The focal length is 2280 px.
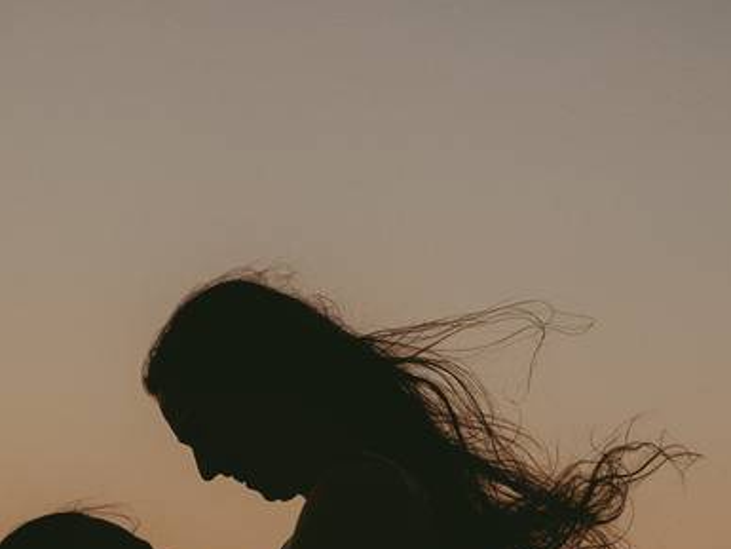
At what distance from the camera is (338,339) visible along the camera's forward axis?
5.09 metres

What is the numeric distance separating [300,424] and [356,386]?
0.19 meters

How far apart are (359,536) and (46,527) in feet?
2.16

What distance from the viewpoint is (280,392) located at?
4929 mm

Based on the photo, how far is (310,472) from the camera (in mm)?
4896

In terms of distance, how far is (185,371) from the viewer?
4903mm

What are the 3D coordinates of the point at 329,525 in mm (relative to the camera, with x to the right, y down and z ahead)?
(-74, 515, 4673)

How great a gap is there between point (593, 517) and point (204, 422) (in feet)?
3.29

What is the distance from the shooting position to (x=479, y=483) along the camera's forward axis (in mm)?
5120

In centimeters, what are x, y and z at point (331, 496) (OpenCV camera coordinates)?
(-7, 46, 472)

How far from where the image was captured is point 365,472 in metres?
4.78

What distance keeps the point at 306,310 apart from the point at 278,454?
352 mm

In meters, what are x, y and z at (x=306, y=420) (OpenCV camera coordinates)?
(-0.13, 0.32, 4.94)

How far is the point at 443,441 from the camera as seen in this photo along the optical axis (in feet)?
16.8

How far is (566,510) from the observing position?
5228mm

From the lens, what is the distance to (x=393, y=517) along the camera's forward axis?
4757 millimetres
